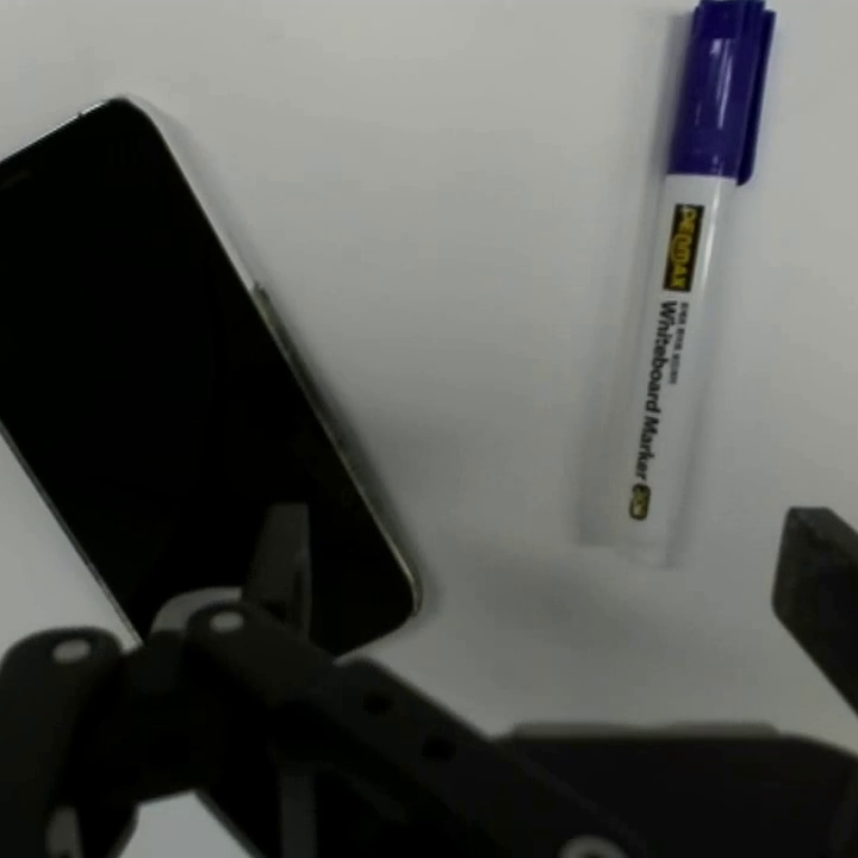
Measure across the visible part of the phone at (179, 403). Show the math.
Real span ≈ 7.4 cm
Edges: (38, 489), (287, 339)
Apparent span = √((287 - 38)² + (489 - 339)²) = 291 px
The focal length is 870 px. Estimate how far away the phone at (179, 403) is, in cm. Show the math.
Depth = focal length × real span / apparent span = 870 × 7.4 / 291 = 22.1 cm
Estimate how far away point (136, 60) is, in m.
0.202
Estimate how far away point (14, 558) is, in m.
0.231
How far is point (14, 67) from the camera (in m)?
0.202
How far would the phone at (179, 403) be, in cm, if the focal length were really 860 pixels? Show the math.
Depth = focal length × real span / apparent span = 860 × 7.4 / 291 = 21.9 cm
